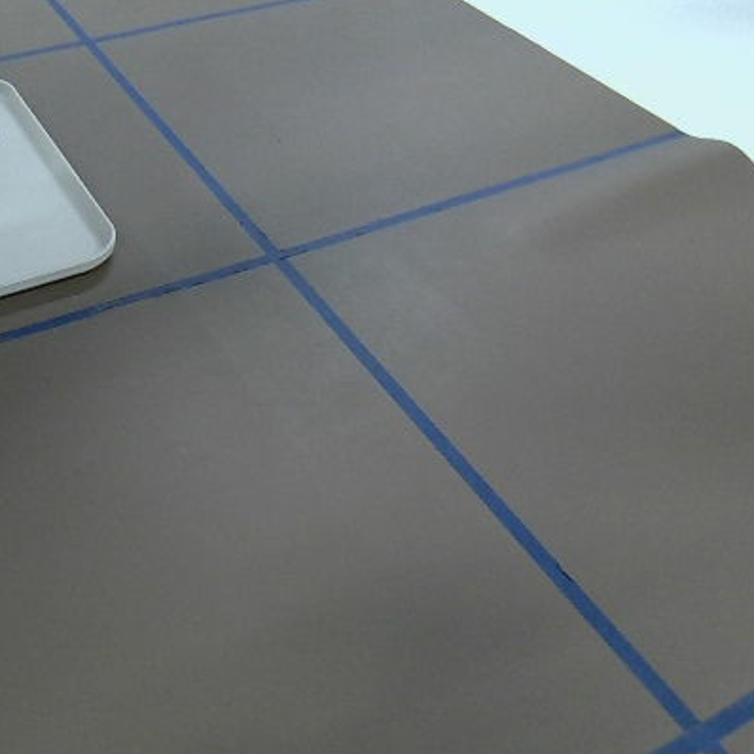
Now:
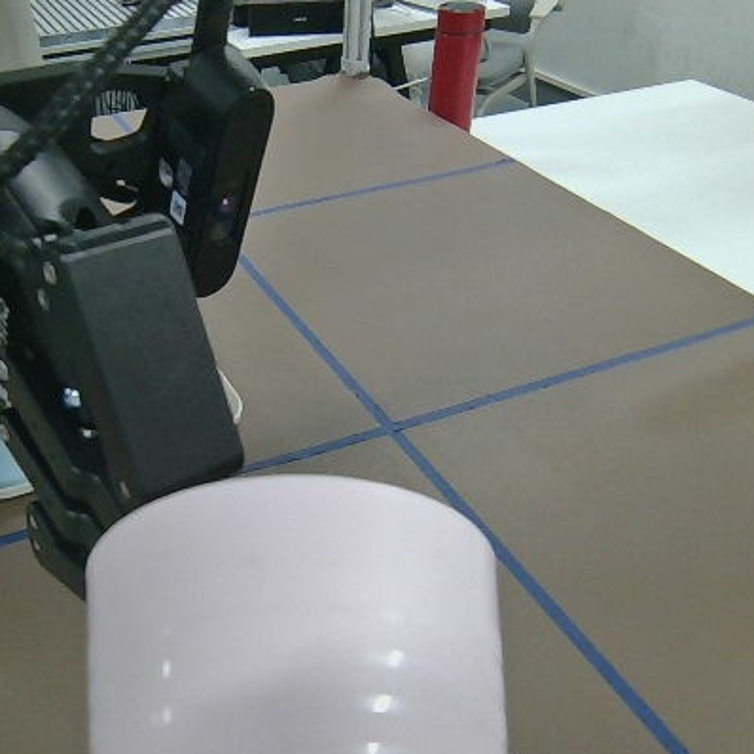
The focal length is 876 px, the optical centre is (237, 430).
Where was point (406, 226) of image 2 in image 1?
[301, 44]
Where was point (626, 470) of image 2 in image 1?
[515, 293]
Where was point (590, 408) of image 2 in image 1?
[482, 231]
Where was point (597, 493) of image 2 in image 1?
[485, 317]
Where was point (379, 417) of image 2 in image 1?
[264, 245]
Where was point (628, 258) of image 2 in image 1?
[530, 78]
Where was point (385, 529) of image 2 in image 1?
moved
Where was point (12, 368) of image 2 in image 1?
moved
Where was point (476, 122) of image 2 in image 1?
out of view
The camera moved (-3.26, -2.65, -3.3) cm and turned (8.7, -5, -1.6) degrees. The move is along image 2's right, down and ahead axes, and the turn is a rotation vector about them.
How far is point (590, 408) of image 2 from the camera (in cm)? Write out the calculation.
In image 1: (482, 231)
Lens distortion: small
Without the rotation = (482, 231) rotated by (-8.7, 5, 1.6) degrees = (564, 372)
Disparity in y = 372 - 408 = -36 px
Pixels from centre = 372 - 430 = -58 px
Depth = (focal length * move down - pixels from centre * move ahead) / disparity = (876 * (-2.65) - (-58) * (-3.3)) / (-36) = (-2321.4 - 191.4) / (-36) = -2512.8 / (-36) = 69.8 cm
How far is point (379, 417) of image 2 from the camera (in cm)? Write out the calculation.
In image 1: (264, 245)
Lens distortion: small
Without the rotation = (264, 245) rotated by (-8.7, 5, 1.6) degrees = (343, 382)
Disparity in x = 343 - 379 = -36 px
Pixels from centre = 343 - 237 = 106 px
Depth = (focal length * move right - pixels from centre * move ahead) / disparity = (876 * (-3.26) - 106 * (-3.3)) / (-36) = (-2855.76 - (-349.8)) / (-36) = -2505.96 / (-36) = 69.6 cm
